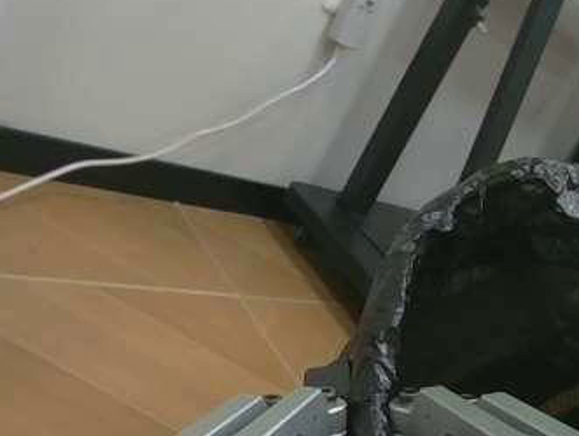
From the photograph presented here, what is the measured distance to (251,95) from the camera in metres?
1.015

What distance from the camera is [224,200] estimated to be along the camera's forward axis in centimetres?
108.7

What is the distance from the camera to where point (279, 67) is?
1011mm

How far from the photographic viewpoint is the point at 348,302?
1021 millimetres

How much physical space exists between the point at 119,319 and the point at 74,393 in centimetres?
13.2

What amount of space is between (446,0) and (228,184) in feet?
1.388

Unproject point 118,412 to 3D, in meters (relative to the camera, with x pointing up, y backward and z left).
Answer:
(-0.173, -0.618, 0.151)

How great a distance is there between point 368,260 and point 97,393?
0.450 m

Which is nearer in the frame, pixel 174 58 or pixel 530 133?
pixel 174 58

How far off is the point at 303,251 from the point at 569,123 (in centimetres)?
69.9

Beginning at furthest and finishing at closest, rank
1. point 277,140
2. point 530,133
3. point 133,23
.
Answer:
point 530,133
point 277,140
point 133,23

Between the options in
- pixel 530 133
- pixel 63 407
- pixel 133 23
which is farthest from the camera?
pixel 530 133

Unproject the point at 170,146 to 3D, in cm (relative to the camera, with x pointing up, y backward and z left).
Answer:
(10.0, -97.5, 16.4)

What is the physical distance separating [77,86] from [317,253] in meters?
0.454

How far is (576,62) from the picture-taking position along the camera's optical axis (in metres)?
1.327

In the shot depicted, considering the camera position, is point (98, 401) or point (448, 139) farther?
point (448, 139)

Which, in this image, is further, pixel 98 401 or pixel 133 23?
pixel 133 23

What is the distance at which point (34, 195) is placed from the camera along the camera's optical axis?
87.8 centimetres

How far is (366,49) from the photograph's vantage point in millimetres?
1070

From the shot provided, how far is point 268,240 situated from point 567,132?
75.1 cm

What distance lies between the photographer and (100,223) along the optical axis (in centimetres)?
89.3

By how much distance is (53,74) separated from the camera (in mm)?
863

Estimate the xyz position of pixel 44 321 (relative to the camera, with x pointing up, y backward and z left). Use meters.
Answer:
(-0.100, -0.681, 0.237)
